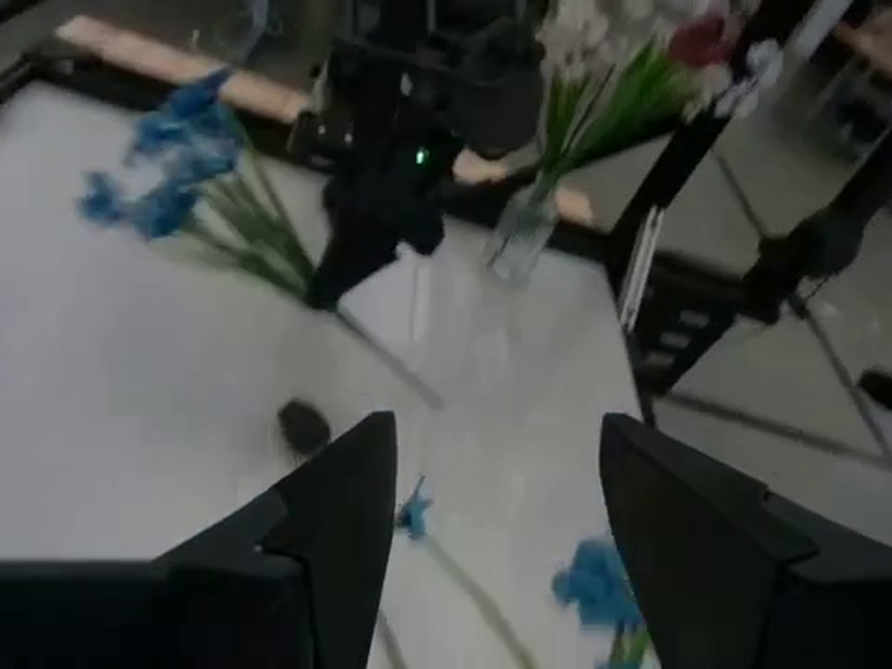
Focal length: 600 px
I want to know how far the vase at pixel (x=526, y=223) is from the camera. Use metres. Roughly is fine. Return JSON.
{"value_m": 0.68}
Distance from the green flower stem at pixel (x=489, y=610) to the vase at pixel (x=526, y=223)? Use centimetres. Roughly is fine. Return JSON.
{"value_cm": 41}
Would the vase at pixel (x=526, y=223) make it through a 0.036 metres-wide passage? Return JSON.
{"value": false}
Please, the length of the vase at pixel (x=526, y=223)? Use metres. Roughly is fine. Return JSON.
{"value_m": 0.13}
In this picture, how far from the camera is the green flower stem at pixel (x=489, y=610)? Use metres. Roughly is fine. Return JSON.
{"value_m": 0.44}
